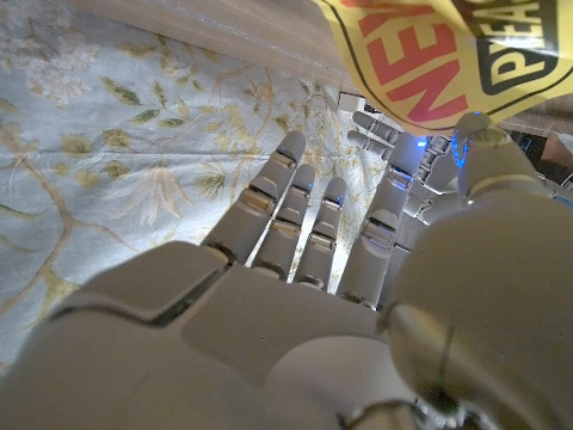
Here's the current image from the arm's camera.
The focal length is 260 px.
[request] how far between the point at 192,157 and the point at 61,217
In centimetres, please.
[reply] 20.2 centimetres
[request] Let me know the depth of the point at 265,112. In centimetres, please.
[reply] 59.0 centimetres
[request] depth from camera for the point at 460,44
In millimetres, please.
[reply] 114 millimetres
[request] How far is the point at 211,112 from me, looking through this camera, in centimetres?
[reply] 51.6 centimetres
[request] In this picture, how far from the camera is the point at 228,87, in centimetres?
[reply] 52.5 centimetres
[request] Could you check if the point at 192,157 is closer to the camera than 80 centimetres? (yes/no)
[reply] yes
